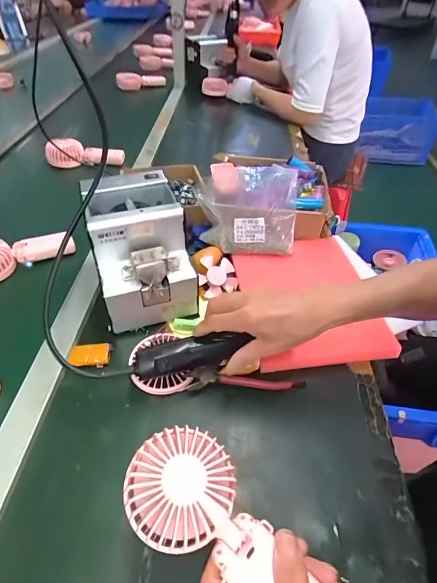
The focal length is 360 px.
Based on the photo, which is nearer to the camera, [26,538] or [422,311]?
[26,538]

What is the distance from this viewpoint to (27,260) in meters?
0.594

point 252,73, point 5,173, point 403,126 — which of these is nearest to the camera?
point 5,173

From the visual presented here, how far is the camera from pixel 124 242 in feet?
1.522

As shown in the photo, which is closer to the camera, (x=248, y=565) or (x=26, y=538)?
(x=248, y=565)

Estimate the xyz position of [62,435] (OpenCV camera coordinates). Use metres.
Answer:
(-0.171, 0.157, 0.389)

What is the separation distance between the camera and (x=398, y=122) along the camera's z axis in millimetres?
1955

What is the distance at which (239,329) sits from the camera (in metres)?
0.388

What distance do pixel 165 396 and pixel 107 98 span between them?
119.9cm

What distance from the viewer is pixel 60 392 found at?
1.377ft

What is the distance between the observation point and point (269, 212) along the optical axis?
61.3 centimetres

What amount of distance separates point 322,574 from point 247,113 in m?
1.108

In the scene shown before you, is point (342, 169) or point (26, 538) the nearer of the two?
point (26, 538)

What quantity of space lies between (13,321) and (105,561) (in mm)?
515

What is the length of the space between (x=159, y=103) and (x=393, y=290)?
4.020 ft

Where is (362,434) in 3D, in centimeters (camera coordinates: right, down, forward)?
(16.6, 16.5, 41.0)

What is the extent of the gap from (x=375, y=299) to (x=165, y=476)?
10.87 inches

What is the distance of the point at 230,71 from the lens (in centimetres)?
117.6

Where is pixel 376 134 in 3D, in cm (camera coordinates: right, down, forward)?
(86.6, -86.0, 194.4)

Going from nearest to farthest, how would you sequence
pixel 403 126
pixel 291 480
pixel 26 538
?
pixel 26 538
pixel 291 480
pixel 403 126

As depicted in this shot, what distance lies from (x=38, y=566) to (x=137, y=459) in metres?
0.152

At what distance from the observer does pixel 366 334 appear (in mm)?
465

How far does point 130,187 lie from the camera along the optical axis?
499 millimetres
